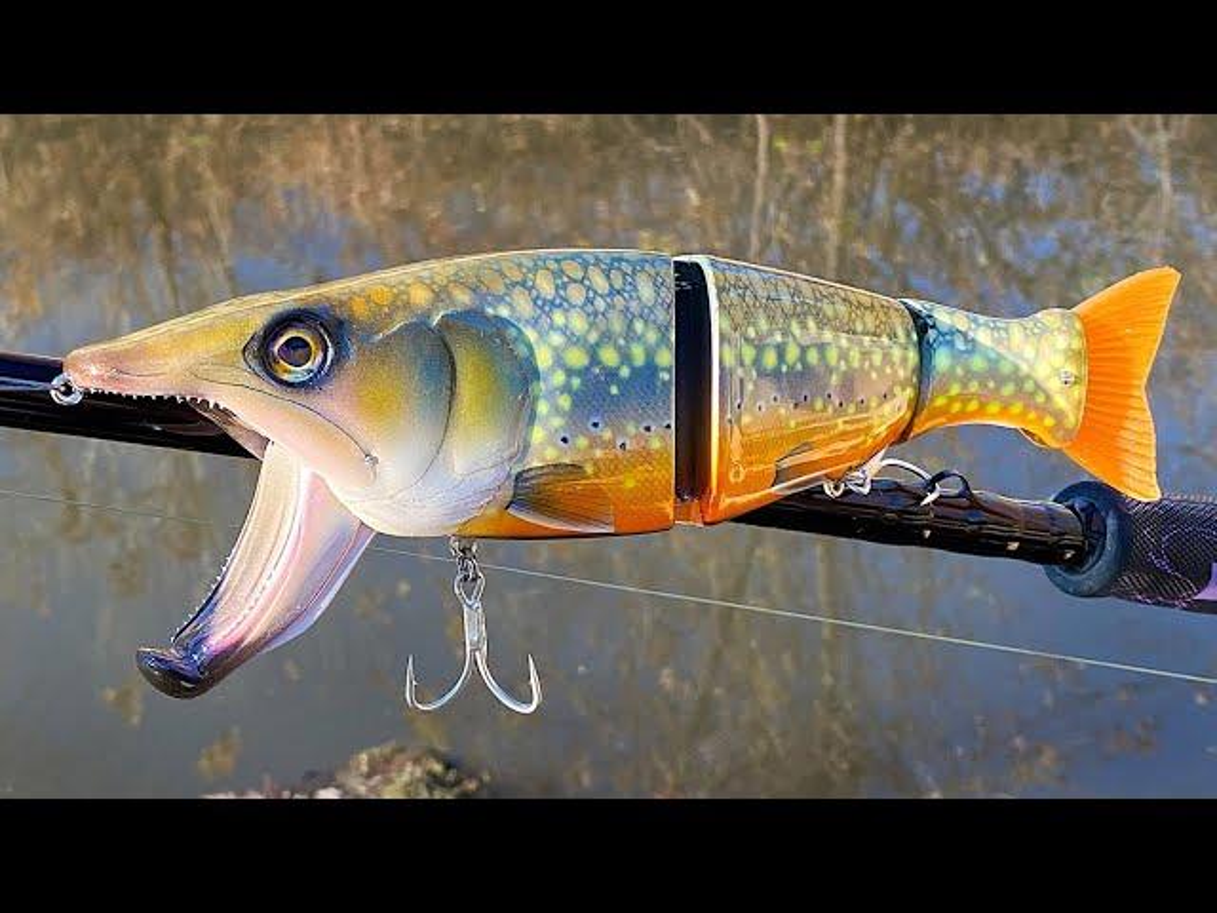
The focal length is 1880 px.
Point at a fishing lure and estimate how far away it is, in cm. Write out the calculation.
Position in the image: (590, 409)
Edge pixels: (80, 387), (1153, 349)
Span in the image = sqrt((1153 - 80)^2 + (387 - 349)^2) = 1074 px
True span: about 24.5 cm
Depth = focal length * true span / span in the image = 1880 * 24.5 / 1074 = 42.9 cm
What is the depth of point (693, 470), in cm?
43.2
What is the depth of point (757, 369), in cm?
43.2
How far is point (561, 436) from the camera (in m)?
0.422
